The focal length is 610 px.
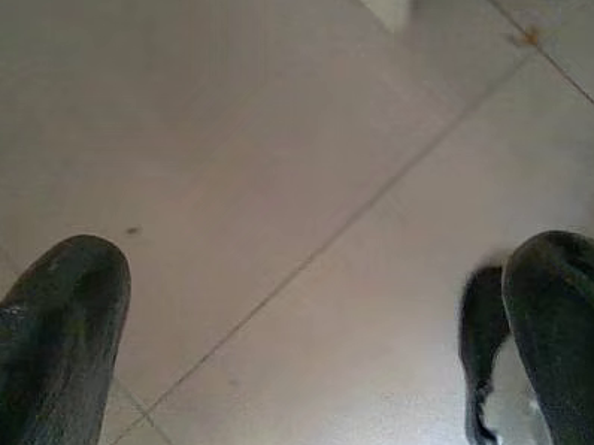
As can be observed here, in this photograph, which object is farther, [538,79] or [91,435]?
[538,79]

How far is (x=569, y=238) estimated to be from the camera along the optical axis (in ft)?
0.312

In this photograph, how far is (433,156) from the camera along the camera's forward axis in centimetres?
63.9

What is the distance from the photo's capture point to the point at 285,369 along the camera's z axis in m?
0.666

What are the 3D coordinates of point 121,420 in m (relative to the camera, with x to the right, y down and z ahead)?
(-0.205, 0.231, 0.698)

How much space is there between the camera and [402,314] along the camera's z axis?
2.111ft

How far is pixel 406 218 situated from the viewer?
64.3 cm

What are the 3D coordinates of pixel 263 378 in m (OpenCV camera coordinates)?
(-0.037, 0.173, 0.669)

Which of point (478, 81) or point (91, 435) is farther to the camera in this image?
point (478, 81)

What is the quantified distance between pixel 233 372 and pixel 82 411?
61.4cm

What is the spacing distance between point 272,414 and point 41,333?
632mm

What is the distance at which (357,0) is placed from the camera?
0.643m

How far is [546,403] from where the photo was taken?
9.2cm

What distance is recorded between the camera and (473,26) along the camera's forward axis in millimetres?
631

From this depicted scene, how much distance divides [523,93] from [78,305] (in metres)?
0.622

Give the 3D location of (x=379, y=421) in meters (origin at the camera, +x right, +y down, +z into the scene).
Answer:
(0.088, 0.213, 0.647)

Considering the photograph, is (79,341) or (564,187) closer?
(79,341)

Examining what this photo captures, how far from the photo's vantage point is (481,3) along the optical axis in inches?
24.79

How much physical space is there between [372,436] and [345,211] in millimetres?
243

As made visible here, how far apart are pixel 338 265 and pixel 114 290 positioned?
56.7 centimetres

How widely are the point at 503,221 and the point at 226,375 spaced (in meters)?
0.341
